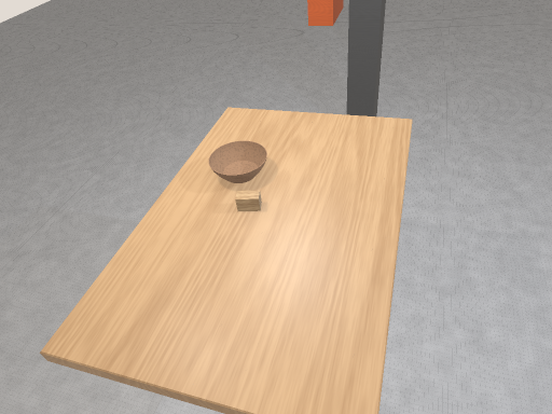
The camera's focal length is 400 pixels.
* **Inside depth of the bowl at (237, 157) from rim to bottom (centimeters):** 4cm
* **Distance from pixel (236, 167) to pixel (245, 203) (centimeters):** 15cm
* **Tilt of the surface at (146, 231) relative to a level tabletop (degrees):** 0°
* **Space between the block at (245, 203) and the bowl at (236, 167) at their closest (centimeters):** 4cm
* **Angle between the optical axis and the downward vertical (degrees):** 48°
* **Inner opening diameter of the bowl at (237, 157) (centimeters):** 13cm
